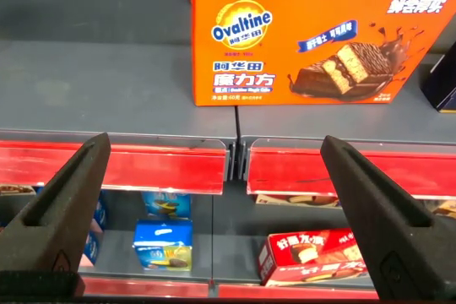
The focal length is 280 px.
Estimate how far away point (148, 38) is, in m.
0.330
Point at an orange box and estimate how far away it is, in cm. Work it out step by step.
Pixel: (288, 51)
Opposite edges: (193, 52), (426, 52)
Span in pixels = 426 - 193 = 233 px
True span ≈ 18.9 cm
Depth = focal length * true span / span in pixels = 280 * 18.9 / 233 = 22.7 cm
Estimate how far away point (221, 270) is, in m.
0.561
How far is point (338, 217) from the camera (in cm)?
62.0
